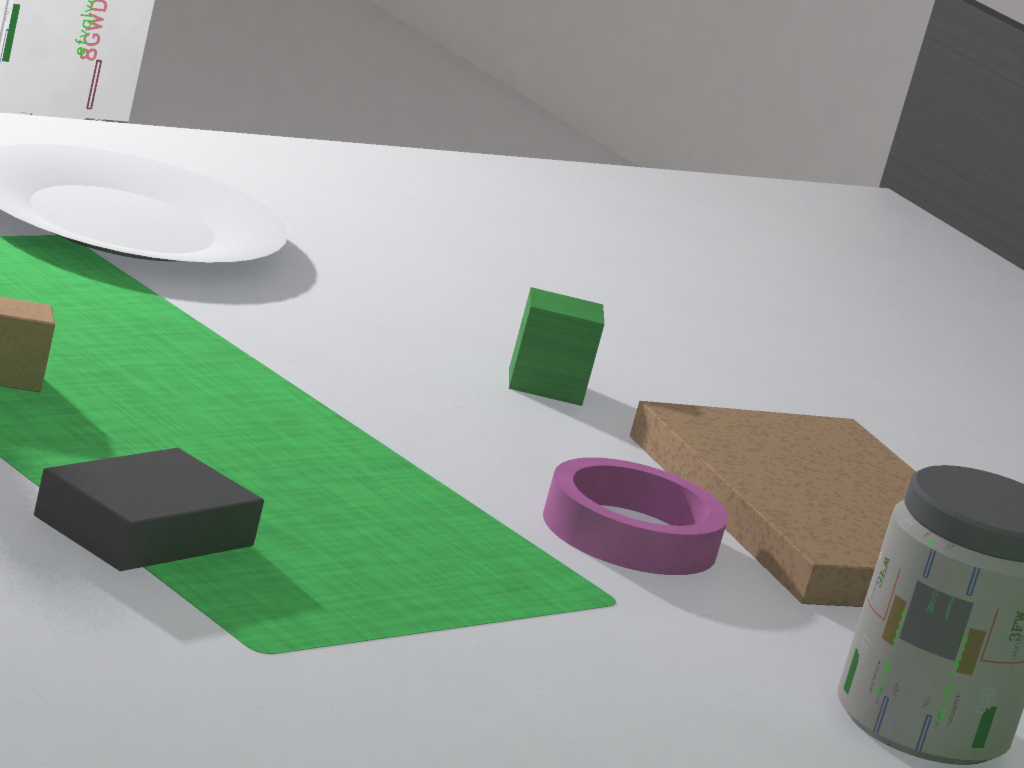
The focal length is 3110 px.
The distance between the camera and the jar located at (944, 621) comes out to 1.48 m.
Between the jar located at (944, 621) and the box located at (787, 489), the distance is 0.28 m.
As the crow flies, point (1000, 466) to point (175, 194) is 0.56 m.
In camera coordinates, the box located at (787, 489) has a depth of 1.75 m.
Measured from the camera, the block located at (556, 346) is 1.86 m away.
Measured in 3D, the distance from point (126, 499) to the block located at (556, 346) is 0.43 m.
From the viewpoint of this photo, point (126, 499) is 1.49 m away.
